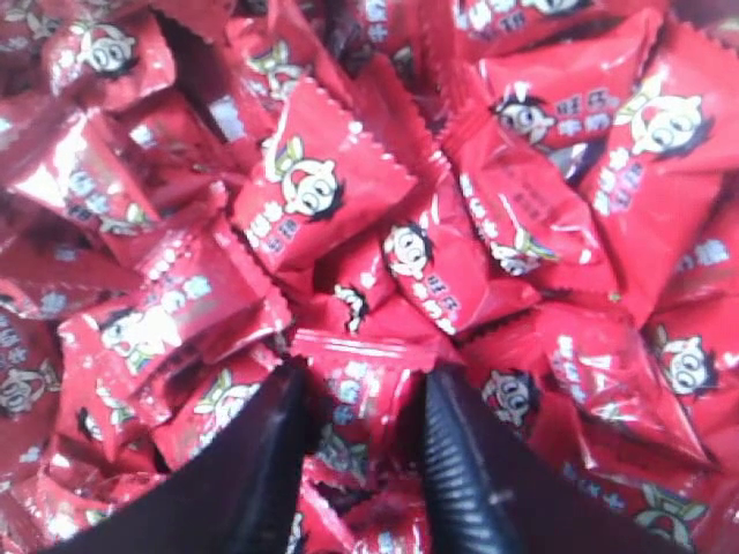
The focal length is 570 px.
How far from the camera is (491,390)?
0.129 meters

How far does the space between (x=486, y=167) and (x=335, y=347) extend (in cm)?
4.6

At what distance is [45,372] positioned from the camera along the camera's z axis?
0.481 ft

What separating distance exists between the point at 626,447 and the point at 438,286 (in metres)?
0.050

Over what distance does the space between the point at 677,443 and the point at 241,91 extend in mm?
117

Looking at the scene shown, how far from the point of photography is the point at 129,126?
13.0cm

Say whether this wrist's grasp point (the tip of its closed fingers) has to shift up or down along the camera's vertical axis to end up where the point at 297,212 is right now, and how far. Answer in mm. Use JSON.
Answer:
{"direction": "up", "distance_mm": 40}

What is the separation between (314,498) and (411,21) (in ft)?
0.323

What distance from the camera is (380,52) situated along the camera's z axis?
11.8 cm

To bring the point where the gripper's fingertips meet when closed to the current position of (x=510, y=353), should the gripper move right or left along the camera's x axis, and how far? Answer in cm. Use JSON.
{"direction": "right", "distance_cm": 3.3}

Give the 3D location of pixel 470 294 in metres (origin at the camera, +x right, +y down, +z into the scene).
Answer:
(0.021, 0.009, 0.118)

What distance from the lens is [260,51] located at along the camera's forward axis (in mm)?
108

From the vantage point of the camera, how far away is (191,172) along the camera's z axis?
12.4 cm

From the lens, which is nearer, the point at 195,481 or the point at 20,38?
the point at 195,481

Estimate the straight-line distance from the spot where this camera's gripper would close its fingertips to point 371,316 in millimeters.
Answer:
19

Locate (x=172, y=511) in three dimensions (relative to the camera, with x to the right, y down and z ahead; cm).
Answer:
(-2.3, 3.0, 6.6)

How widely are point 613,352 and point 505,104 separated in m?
0.053

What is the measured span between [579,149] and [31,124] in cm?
10.7

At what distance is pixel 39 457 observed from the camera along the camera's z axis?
151mm

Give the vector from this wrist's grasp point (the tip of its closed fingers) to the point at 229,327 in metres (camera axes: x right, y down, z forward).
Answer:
(-0.029, -0.016, 0.002)

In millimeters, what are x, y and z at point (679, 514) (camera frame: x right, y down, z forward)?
(58, 49, 107)

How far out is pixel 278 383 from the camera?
0.104m

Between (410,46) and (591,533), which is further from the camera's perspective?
(410,46)

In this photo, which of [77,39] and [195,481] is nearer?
[195,481]

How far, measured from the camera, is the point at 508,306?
119 mm
